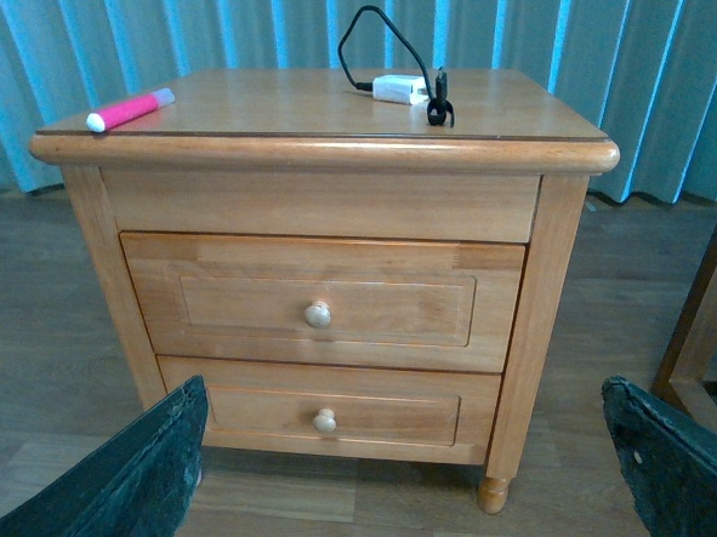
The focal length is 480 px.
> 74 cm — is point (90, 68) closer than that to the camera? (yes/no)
No
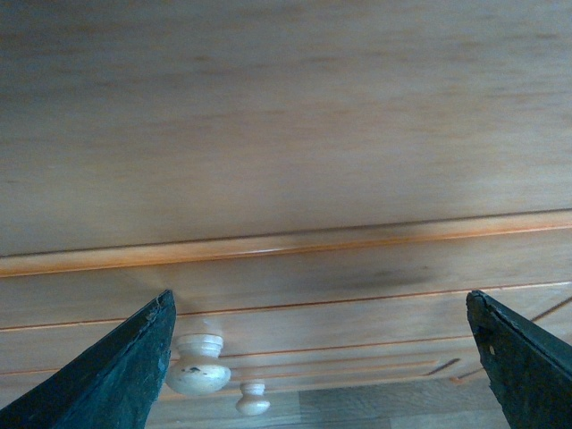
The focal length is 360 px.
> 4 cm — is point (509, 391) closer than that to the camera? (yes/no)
No
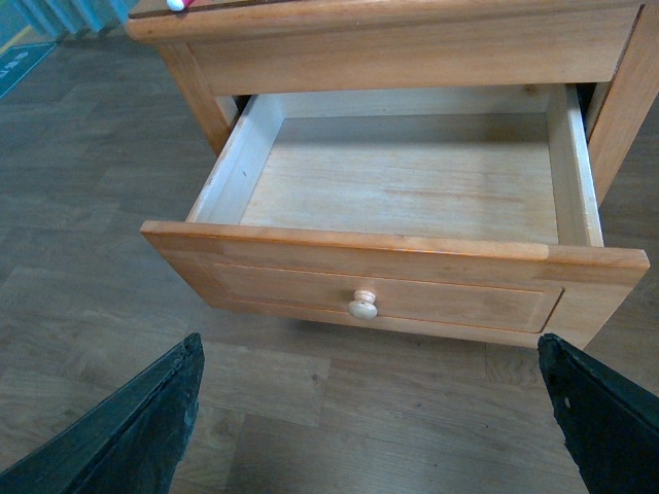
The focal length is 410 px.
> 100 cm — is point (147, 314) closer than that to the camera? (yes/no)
Yes
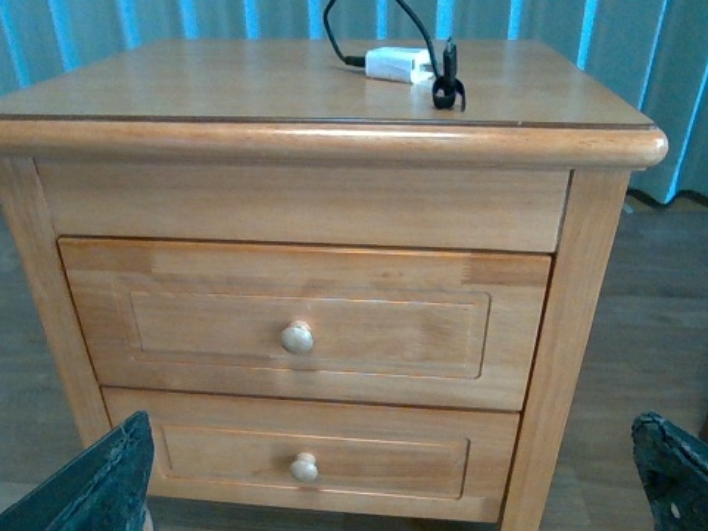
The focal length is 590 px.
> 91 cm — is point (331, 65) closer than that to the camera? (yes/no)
Yes
